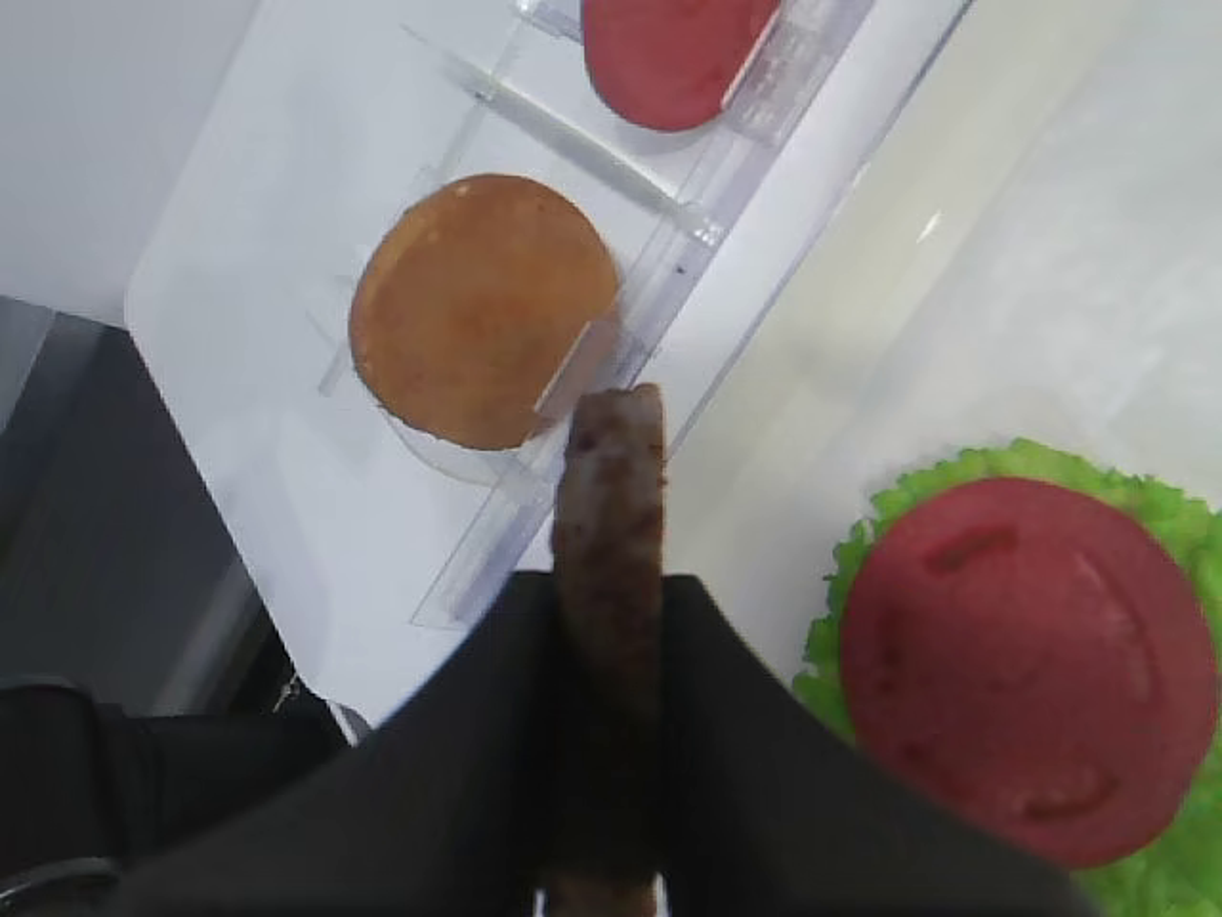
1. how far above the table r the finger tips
0.156 metres
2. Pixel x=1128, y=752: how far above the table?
0.029 metres
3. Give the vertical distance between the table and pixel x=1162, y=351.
0.000 metres
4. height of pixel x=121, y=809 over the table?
0.082 metres
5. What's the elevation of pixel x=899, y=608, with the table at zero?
0.031 metres
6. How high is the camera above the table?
0.251 metres
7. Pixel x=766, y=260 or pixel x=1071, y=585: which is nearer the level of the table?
pixel x=766, y=260
